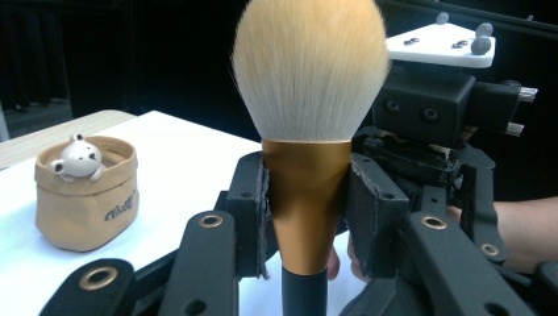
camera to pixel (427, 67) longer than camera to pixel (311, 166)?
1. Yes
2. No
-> 1. Yes
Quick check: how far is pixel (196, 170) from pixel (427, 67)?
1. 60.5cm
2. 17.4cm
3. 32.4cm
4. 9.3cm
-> 3. 32.4cm
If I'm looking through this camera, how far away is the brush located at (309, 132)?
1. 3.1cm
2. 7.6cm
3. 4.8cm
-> 2. 7.6cm
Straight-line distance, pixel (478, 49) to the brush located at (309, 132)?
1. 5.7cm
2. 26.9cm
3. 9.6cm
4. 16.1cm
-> 3. 9.6cm
